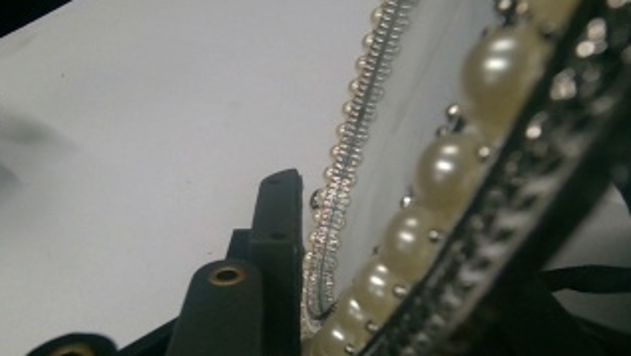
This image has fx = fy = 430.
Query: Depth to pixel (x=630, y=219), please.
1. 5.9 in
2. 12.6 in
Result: 1
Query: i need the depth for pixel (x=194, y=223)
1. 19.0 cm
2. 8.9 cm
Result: 1
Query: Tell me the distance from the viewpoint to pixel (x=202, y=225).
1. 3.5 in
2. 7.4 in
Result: 2
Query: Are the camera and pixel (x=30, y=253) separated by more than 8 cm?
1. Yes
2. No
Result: 1
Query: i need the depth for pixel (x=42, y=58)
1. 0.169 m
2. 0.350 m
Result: 2
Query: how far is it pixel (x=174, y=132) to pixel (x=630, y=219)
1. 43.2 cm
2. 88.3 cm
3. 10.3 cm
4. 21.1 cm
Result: 4
